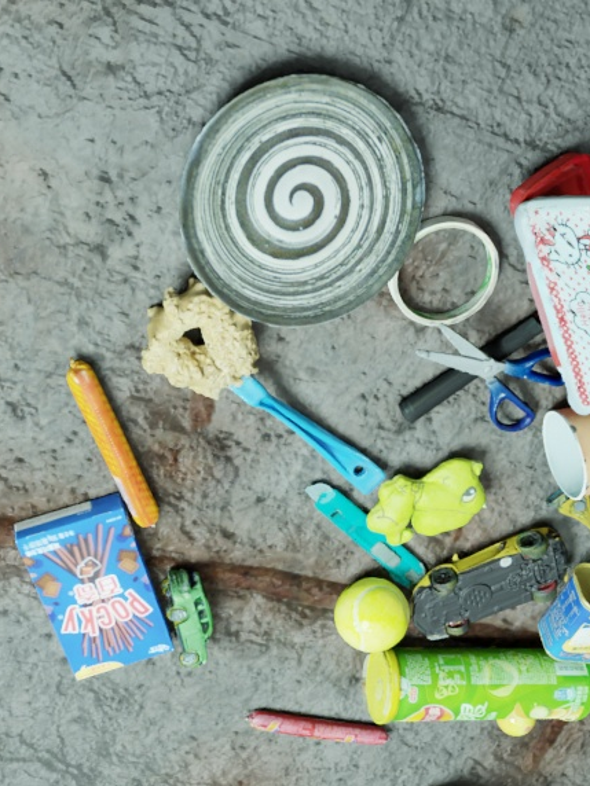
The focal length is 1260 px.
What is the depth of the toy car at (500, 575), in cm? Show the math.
Edges: (411, 613), (568, 554)
Physical size parallel to the image plane ≈ 15.0 cm
Apparent size = sqrt((568 - 411)^2 + (613 - 554)^2) = 168 px
Distance from the camera = focal length * physical size / apparent size = 1260 * 15.0 / 168 = 112.5 cm
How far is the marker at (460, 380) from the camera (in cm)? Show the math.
Edges: (401, 416), (540, 326)
Physical size parallel to the image plane ≈ 13.2 cm
Apparent size = sqrt((540 - 401)^2 + (416 - 326)^2) = 166 px
Distance from the camera = focal length * physical size / apparent size = 1260 * 13.2 / 166 = 100.2 cm
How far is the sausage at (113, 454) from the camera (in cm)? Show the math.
Edges: (72, 360), (151, 527)
Physical size parallel to the image plane ≈ 14.0 cm
Apparent size = sqrt((151 - 72)^2 + (527 - 360)^2) = 185 px
Distance from the camera = focal length * physical size / apparent size = 1260 * 14.0 / 185 = 95.4 cm
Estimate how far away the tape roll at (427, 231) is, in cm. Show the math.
Edges: (387, 283), (497, 282)
Physical size parallel to the image plane ≈ 8.3 cm
Apparent size = sqrt((497 - 387)^2 + (283 - 282)^2) = 110 px
Distance from the camera = focal length * physical size / apparent size = 1260 * 8.3 / 110 = 95.1 cm
